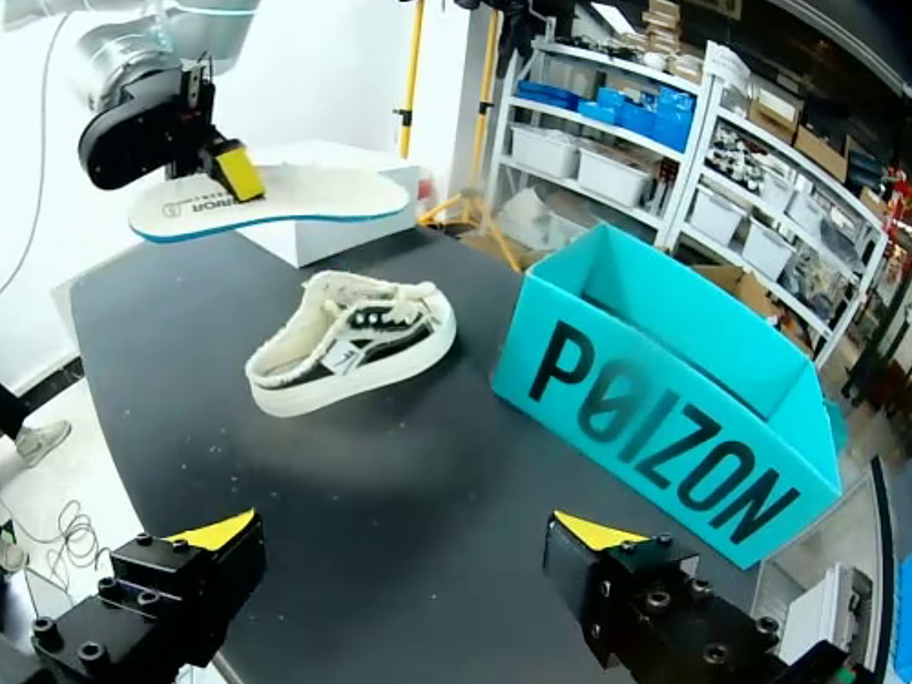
**Question:** The teal shoebox located at [644, 363] — depth?
**Answer:** 0.289 meters

**Question:** For a 0.2 meters opening, is the shoe located at [363, 334] narrow enough?
**Answer:** Yes

**Question:** Which is more close to camera, the shoe located at [363, 334] or the white shoebox located at [303, 243]?
**Answer:** The shoe

